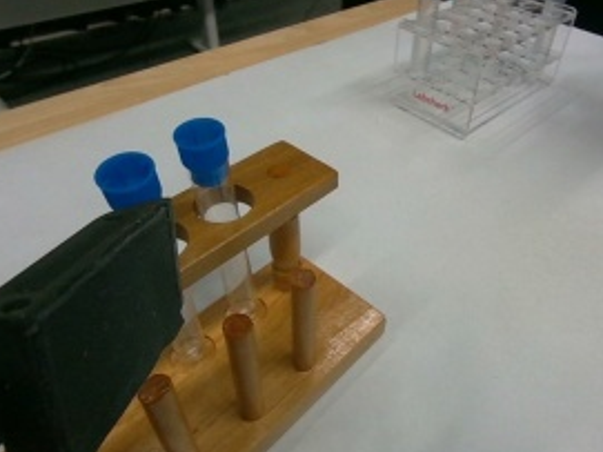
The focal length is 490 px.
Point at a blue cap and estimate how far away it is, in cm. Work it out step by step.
Location: (127, 177)
Edges: (101, 186), (154, 172)
Size in pixels = √((154 - 101)² + (186 - 172)²) = 55 px
Real size ≈ 1.5 cm
Depth = focal length × real size / size in pixels = 490 × 1.5 / 55 = 13.4 cm
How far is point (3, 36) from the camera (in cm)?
175.4
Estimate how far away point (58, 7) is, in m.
1.476
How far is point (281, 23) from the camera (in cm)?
219.3
